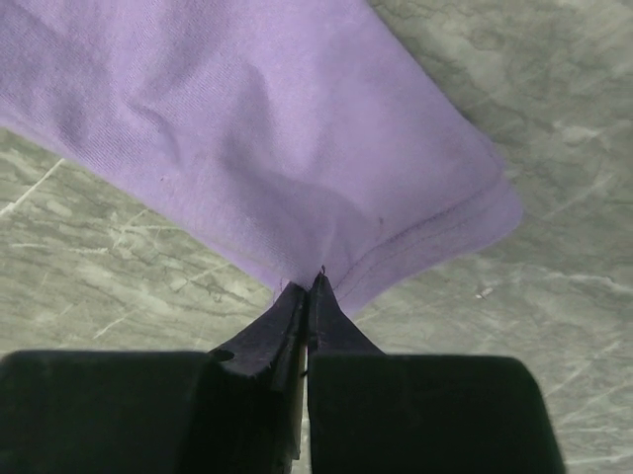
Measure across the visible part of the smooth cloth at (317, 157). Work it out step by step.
True span ~ 16.2 cm
Edges: (63, 157), (498, 157)
Apparent span = 498 - 63 = 435 px
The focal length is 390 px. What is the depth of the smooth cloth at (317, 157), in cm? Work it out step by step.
Depth = focal length * true span / apparent span = 390 * 16.2 / 435 = 14.5 cm
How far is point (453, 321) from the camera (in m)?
0.20
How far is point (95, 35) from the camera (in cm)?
12.1
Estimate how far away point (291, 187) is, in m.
0.15
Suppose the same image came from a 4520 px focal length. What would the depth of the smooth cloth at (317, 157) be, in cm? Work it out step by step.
Depth = focal length * true span / apparent span = 4520 * 16.2 / 435 = 168.3 cm
